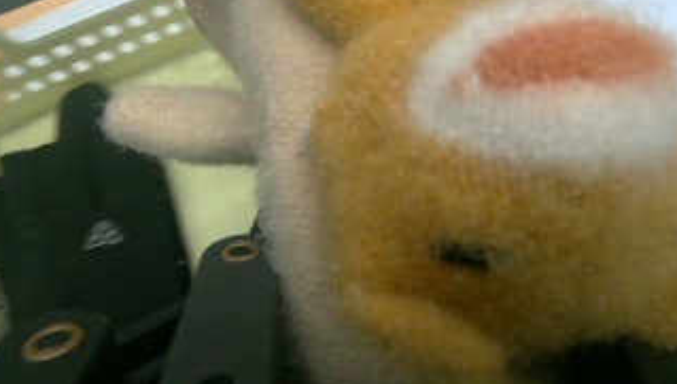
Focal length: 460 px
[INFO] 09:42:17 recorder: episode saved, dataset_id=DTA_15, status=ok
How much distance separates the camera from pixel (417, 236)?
6.0 centimetres
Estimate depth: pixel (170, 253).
24.3 centimetres
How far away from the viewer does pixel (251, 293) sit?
7.2 centimetres
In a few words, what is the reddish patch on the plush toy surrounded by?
White fuzzy material
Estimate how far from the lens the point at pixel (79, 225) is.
23.9 centimetres
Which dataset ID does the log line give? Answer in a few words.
DTA_15
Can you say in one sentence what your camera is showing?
A fuzzy orange, white and beige plush toy is very close to the camera, with black gripper parts below it and a dark object and a pale green perforated basket or tray behind.
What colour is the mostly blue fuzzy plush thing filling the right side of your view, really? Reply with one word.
Orange
